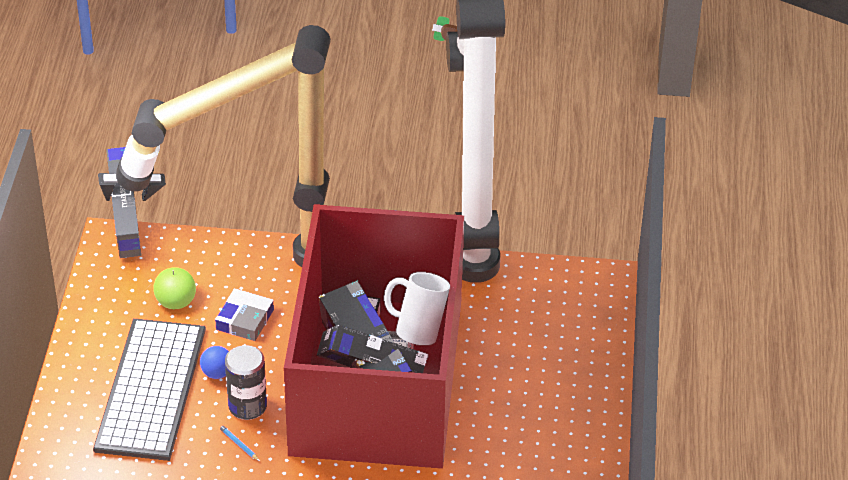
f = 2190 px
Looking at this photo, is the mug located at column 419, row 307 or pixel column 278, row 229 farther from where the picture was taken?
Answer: Pixel column 278, row 229.
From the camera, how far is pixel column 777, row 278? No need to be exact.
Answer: 5.2 m.
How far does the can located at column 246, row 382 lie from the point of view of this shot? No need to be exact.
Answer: 3.6 m.
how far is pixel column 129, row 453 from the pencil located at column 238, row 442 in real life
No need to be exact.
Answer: 0.2 m.
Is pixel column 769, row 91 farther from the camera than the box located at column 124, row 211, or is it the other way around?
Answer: Pixel column 769, row 91.
